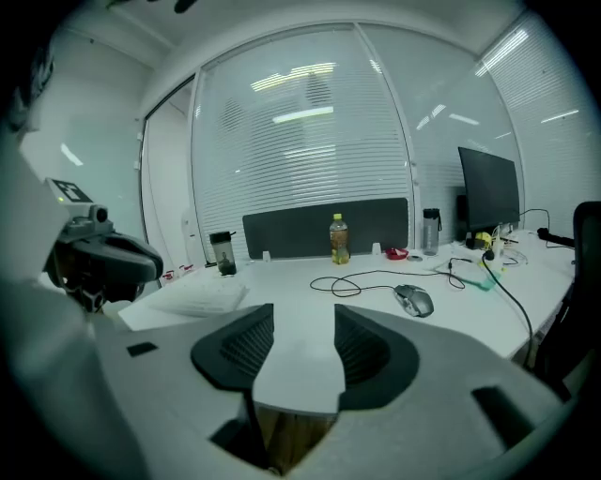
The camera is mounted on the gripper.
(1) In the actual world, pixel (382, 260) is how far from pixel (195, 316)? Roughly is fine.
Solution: Roughly 69 cm
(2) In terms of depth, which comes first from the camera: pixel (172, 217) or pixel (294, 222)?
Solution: Pixel (294, 222)
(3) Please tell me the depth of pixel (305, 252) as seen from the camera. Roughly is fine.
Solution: Roughly 68 cm
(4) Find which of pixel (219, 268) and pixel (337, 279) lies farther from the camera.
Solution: Pixel (219, 268)
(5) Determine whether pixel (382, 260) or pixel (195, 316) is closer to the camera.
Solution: Pixel (195, 316)
